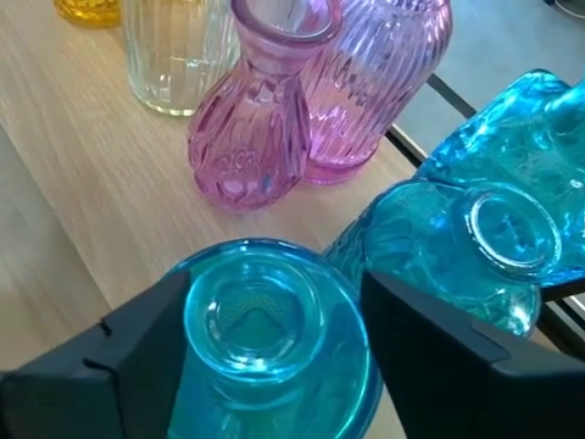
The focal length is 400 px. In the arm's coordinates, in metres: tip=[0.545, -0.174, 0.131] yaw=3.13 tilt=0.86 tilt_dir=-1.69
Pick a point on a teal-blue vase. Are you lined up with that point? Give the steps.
Teal-blue vase: pixel (262, 329)
Going straight down, the gripper lands at: (277, 290)
Offset right in the image ≈ -0.004 m
Offset up in the image ≈ -0.011 m
Image right, in the arm's axes = (cos(yaw), sin(yaw)) = (cos(3.13), sin(3.13)) = (-1.000, 0.012)
Image up, in the arm's axes = (-sin(yaw), cos(yaw)) = (-0.012, -1.000)
Move = offset right × image right + offset up × image up = -0.004 × (-1.000, 0.012) + (-0.011) × (-0.012, -1.000) = (0.004, 0.011) m
Goal = tip + move = (0.545, -0.174) + (0.004, 0.011) = (0.549, -0.163) m
Distance to move = √(0.004² + 0.011²) = 0.012 m
Lined up (within 0.02 m)? 0.012 < 0.02, so yes
